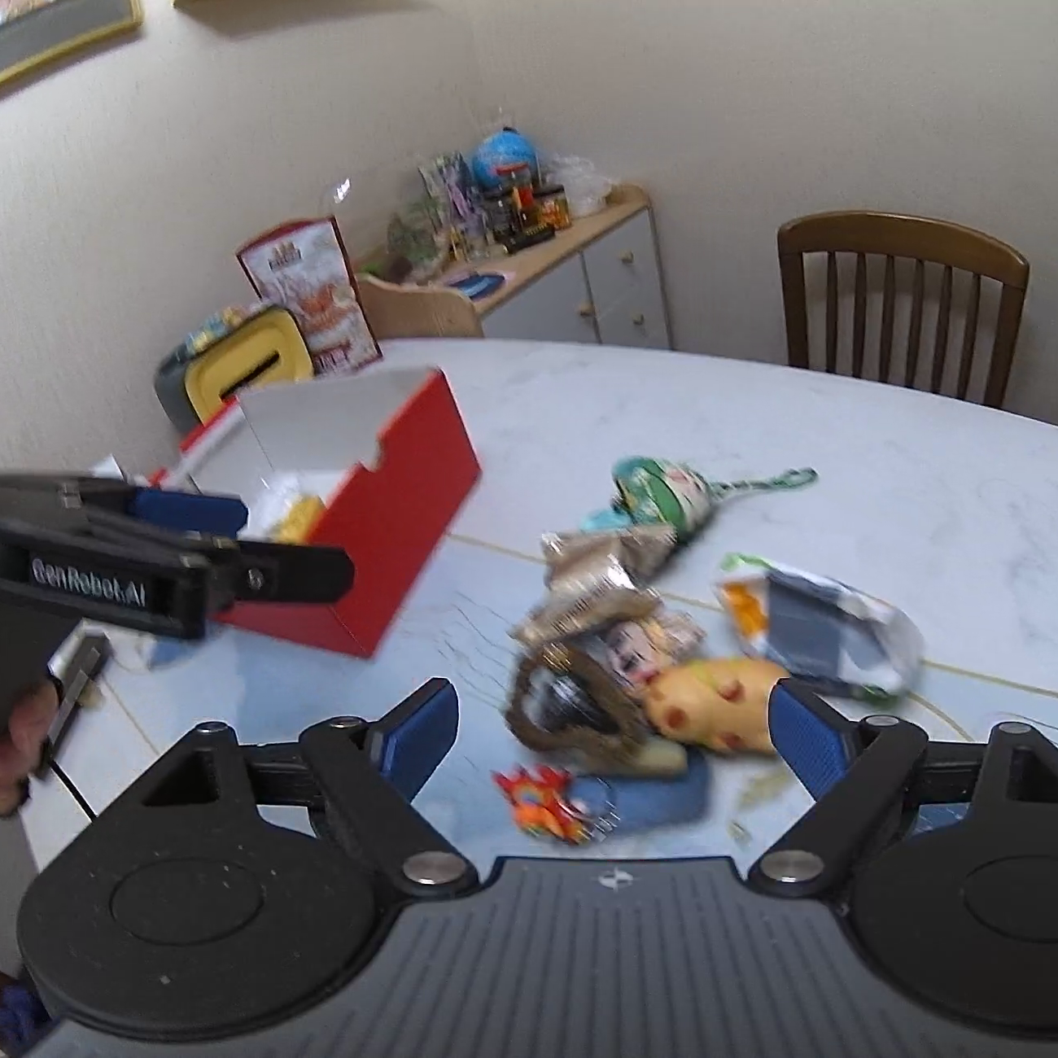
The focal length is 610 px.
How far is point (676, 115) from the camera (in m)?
0.941
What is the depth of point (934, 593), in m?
0.347
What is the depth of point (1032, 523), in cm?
36.9
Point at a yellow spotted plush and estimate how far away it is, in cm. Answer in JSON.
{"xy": [714, 701], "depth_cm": 27.9}
